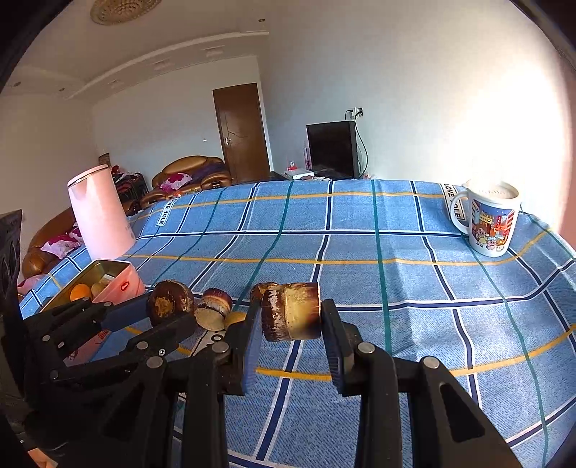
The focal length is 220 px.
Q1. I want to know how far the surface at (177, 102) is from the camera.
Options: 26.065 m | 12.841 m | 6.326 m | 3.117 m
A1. 3.117 m

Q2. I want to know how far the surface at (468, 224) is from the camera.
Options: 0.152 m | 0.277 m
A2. 0.277 m

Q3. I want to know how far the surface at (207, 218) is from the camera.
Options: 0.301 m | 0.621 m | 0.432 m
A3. 0.432 m

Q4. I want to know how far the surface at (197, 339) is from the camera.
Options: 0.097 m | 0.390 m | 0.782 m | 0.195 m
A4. 0.195 m

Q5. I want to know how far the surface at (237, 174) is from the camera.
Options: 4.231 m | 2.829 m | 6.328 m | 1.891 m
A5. 4.231 m

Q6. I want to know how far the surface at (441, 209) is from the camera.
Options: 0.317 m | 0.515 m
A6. 0.317 m

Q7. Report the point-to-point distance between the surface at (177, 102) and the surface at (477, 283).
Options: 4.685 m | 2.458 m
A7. 4.685 m

